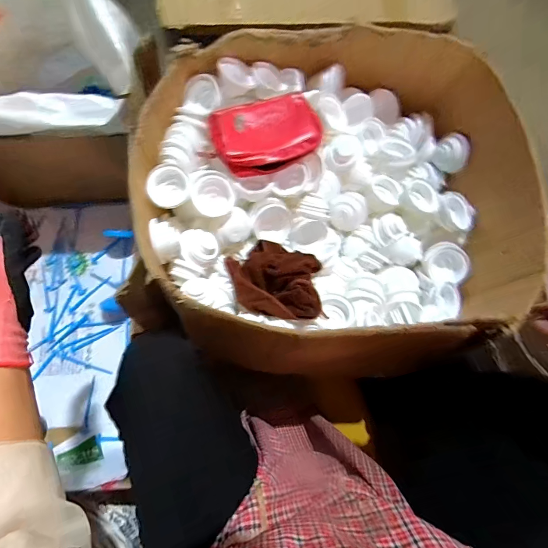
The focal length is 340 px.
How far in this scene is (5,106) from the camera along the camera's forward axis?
1.943 ft

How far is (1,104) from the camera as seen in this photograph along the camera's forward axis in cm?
59.2

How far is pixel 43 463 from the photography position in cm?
29.7

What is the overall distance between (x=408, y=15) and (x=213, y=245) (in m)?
0.687

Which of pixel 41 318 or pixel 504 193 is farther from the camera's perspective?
pixel 41 318

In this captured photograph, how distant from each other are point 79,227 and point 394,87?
2.647 feet

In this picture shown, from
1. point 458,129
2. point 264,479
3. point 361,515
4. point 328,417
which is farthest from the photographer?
point 328,417

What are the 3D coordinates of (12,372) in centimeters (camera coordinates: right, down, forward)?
(-26.1, 9.8, 30.5)

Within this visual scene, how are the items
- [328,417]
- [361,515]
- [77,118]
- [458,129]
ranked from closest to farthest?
[361,515] < [77,118] < [458,129] < [328,417]

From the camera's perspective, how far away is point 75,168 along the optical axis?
0.804 meters

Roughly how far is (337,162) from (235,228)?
24.4 centimetres

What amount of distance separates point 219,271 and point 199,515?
0.376 m

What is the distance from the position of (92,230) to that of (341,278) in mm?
641

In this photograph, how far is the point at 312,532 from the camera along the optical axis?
301 millimetres

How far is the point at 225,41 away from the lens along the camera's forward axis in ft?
2.034

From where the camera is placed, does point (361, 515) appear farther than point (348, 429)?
No

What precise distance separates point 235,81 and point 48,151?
1.546ft

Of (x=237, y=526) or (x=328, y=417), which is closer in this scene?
(x=237, y=526)

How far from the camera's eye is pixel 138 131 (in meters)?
0.543

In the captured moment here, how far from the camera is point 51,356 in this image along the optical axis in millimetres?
744

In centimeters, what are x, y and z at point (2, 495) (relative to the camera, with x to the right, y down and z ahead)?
(-23.8, 19.3, 25.8)

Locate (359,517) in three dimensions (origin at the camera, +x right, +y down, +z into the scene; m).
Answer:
(0.086, 0.249, 0.330)

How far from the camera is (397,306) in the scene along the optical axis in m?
0.584
